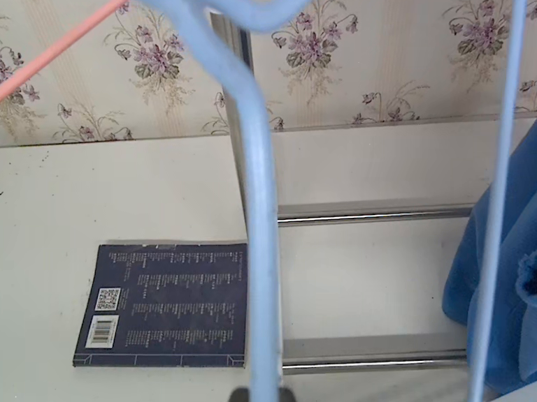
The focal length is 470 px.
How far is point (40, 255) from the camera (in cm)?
59.1
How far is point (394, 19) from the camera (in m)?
0.612
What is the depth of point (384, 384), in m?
0.464
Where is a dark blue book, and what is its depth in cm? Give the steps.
Pixel: (166, 314)
Endpoints: (160, 244), (160, 366)
Size in pixels = 366 - 244 = 122 px
True size ≈ 12.9 cm
Depth = focal length * true size / size in pixels = 470 * 12.9 / 122 = 49.7 cm
